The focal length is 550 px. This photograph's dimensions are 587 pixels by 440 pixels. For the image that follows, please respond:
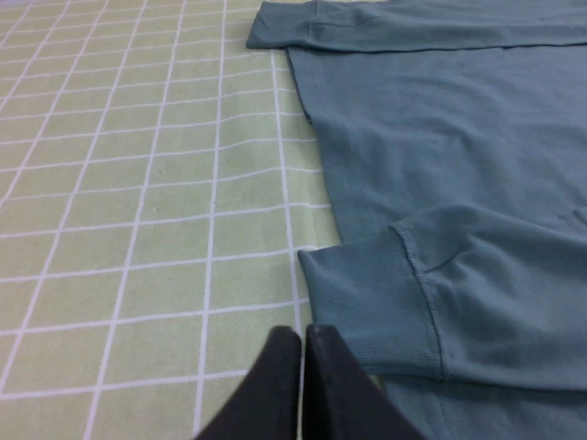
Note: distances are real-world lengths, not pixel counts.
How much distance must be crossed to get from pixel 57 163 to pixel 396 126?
257 mm

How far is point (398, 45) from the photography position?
0.51 metres

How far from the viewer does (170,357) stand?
0.894ft

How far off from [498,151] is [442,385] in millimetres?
189

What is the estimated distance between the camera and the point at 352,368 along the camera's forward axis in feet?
0.31

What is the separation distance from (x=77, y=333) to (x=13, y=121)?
261 millimetres

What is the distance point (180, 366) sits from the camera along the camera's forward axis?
26.8cm

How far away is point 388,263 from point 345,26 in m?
0.33

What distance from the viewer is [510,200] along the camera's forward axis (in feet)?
1.14

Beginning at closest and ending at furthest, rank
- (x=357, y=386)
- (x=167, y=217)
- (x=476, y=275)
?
(x=357, y=386), (x=476, y=275), (x=167, y=217)

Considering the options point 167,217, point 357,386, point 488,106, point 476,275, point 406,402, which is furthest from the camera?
point 488,106

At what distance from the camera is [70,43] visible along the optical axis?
0.59m

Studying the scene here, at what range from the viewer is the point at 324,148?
0.40m

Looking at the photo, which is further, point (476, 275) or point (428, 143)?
point (428, 143)

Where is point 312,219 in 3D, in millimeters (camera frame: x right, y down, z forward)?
(12, 0, 345)

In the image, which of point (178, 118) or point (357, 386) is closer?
point (357, 386)

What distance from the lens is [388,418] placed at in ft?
0.26

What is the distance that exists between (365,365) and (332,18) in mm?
404

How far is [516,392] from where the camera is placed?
24.7cm

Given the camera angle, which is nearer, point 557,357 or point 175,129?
point 557,357

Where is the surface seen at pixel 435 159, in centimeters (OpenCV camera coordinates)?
(9.8, -4.2, 38.2)

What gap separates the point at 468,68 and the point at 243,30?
0.24 metres

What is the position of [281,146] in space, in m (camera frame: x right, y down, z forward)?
(-0.009, -0.055, 0.412)
